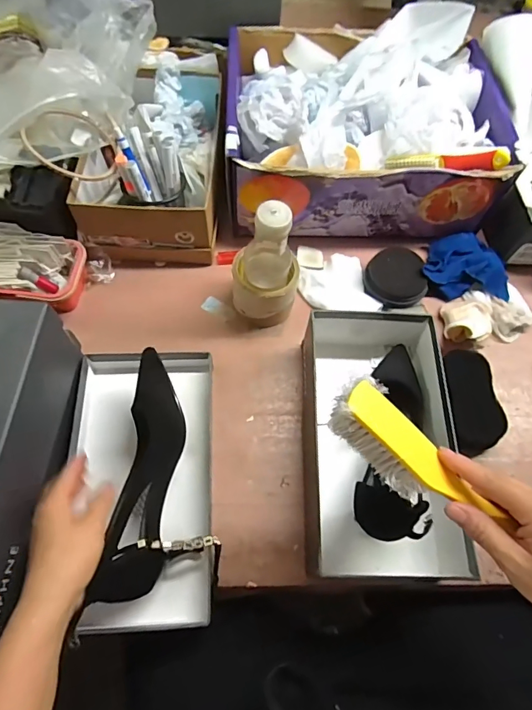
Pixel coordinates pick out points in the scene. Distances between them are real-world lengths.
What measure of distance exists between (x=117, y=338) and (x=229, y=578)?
334mm

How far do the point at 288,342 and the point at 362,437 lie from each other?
0.919 feet

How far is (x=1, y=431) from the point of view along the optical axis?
0.358m

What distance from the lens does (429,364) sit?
21.30 inches

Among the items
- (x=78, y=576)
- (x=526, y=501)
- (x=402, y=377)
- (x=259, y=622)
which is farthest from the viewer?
(x=402, y=377)

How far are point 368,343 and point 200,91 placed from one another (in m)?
0.495

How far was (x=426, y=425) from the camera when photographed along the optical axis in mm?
531

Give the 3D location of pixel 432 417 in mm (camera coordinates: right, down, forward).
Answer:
(203, 76, 529)

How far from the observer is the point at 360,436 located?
0.345 metres

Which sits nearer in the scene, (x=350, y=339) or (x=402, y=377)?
(x=402, y=377)

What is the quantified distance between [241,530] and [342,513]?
0.391 ft

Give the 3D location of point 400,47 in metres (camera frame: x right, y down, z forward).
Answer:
(0.189, -0.432, 0.611)

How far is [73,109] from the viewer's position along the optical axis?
0.575 metres

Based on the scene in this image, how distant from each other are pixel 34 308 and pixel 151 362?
0.453 ft

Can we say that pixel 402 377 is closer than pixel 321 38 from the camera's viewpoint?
Yes

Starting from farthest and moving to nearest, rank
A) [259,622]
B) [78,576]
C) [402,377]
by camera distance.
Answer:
1. [402,377]
2. [259,622]
3. [78,576]

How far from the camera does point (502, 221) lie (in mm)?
655

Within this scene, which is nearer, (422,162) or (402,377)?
(402,377)

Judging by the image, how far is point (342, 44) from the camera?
2.300 ft

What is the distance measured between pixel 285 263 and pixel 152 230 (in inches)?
7.97

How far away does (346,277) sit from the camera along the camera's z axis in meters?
0.655

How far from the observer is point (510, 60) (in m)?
0.629

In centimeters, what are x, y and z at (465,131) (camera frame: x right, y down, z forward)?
(29.6, -33.3, 64.5)
